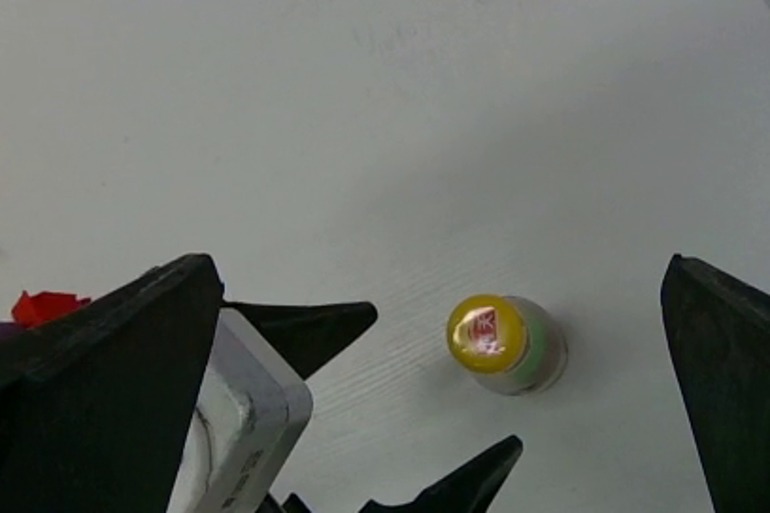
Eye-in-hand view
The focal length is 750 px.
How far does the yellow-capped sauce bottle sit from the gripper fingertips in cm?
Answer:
16.9 centimetres
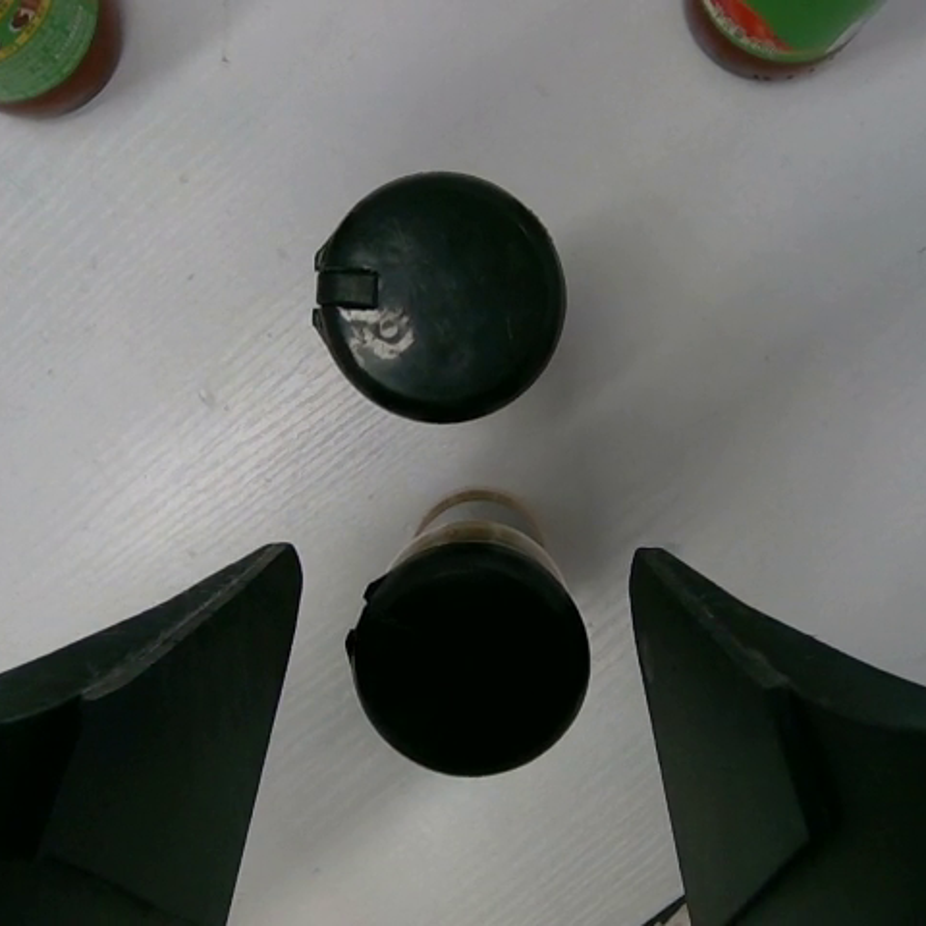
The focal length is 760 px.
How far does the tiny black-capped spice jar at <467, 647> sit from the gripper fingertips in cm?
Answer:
2.7 centimetres
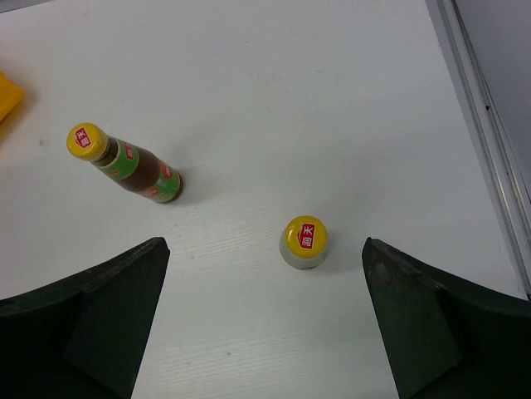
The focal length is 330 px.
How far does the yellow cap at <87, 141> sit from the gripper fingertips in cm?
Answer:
21.5 centimetres
